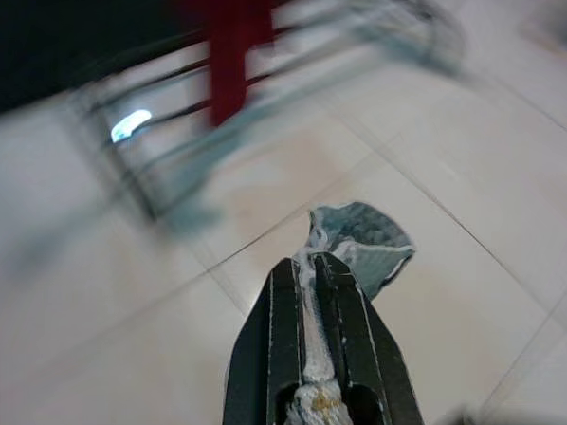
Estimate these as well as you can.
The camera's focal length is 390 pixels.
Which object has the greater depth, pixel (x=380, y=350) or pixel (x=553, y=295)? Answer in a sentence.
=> Pixel (x=553, y=295) is the more distant one.
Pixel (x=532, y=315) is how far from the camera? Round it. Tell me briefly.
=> 32 inches or so.
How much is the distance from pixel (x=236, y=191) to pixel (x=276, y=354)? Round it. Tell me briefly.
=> approx 32 inches
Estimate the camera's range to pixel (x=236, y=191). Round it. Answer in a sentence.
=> Its depth is about 35 inches.
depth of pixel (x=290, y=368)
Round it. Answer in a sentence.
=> The depth is 3 inches.
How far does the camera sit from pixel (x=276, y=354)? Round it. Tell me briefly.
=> Estimated at 3 inches.
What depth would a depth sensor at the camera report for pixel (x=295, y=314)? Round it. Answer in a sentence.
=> That's 3 inches.
